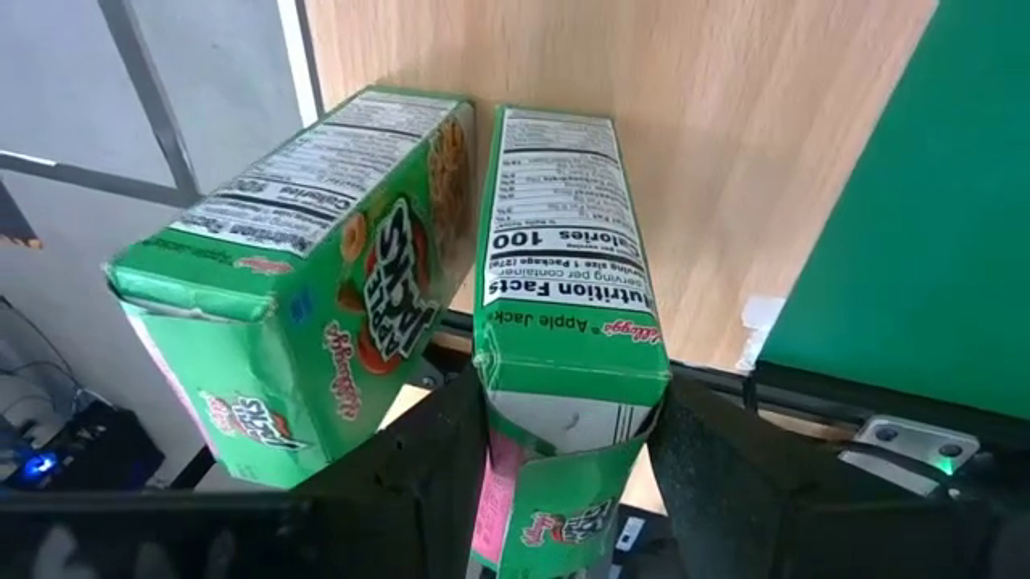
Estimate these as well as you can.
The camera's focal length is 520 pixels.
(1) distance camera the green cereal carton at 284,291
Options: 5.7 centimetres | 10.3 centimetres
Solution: 10.3 centimetres
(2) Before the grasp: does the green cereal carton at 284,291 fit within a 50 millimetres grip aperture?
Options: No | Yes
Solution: No
